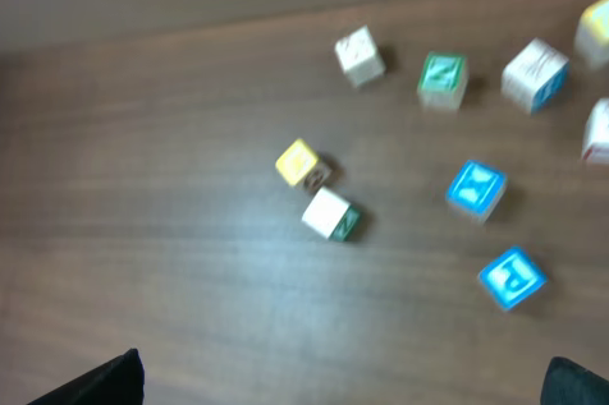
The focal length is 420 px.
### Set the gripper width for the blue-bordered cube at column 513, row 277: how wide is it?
Approximately 3 centimetres.

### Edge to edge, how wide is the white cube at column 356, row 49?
It's about 3 centimetres across.

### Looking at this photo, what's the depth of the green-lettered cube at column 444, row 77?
Close to 32 centimetres.

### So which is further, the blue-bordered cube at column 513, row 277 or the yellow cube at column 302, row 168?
I'd go with the yellow cube.

